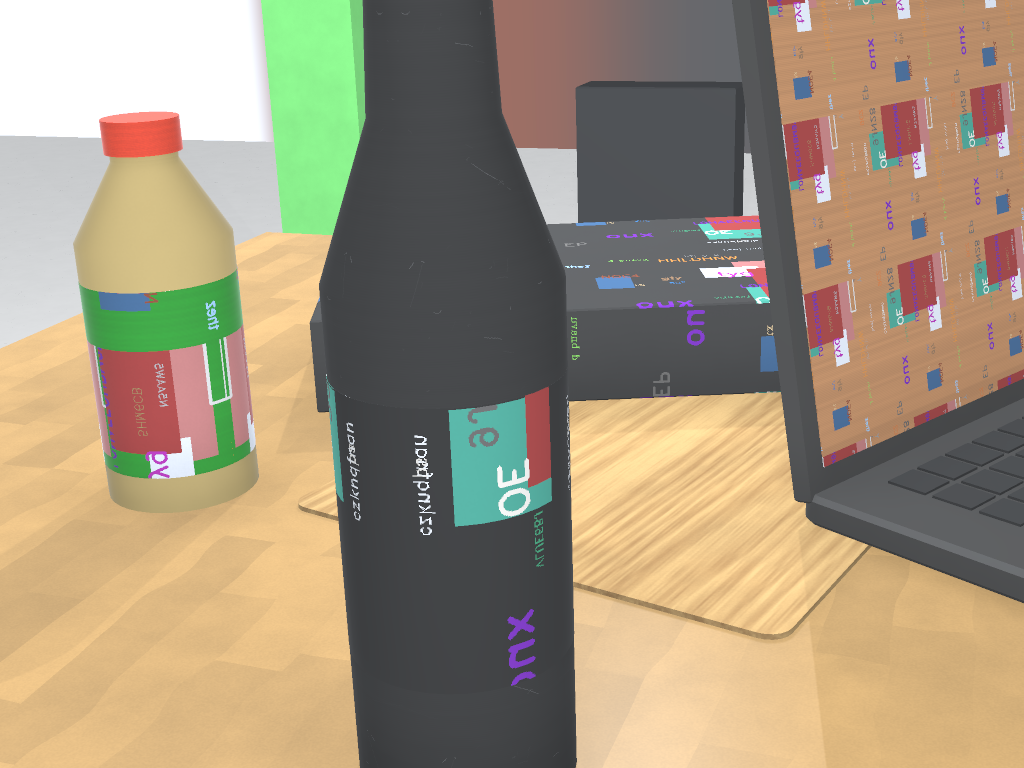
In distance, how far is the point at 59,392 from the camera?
0.68 metres

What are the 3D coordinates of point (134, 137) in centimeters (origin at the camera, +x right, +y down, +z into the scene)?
(-14.2, -9.3, 50.4)

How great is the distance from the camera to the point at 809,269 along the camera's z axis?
49.0 cm

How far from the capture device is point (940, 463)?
0.52 m

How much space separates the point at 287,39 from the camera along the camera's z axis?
2323mm

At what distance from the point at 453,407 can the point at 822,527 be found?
0.24 m

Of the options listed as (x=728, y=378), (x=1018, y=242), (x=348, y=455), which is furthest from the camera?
(x=728, y=378)

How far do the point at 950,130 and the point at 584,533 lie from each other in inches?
8.73

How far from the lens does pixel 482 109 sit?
0.30 m

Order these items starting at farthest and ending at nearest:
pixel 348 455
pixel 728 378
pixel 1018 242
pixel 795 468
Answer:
pixel 728 378 → pixel 1018 242 → pixel 795 468 → pixel 348 455

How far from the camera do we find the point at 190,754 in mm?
379

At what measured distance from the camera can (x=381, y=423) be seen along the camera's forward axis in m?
0.31

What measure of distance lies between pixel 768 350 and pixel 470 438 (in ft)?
1.15

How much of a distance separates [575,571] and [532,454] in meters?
0.16

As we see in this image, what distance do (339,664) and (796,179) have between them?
233mm

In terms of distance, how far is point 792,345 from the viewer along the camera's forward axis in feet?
1.59

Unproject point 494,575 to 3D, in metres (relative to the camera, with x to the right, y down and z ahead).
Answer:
(-0.004, 0.046, 0.322)

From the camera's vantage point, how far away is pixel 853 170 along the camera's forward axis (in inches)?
19.81

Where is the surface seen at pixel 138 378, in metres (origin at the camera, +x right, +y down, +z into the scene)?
(-0.144, -0.002, 0.519)

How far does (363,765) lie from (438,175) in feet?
0.53

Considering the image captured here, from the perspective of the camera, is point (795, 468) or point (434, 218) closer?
point (434, 218)

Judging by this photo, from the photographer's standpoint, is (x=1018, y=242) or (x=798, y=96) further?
(x=1018, y=242)
